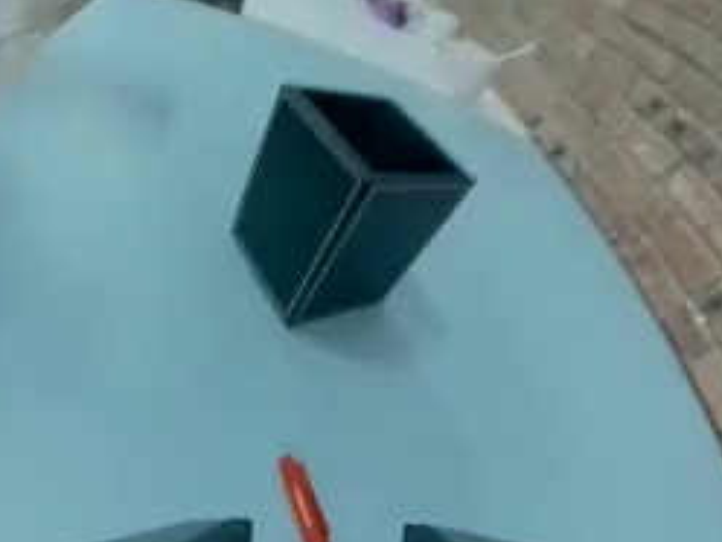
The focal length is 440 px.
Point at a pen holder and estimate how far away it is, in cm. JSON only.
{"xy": [350, 202], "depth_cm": 19.5}
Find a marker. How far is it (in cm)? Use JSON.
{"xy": [310, 520], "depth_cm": 19.1}
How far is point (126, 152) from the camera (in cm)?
30.2
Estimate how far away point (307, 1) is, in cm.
82.5
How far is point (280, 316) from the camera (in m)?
0.261
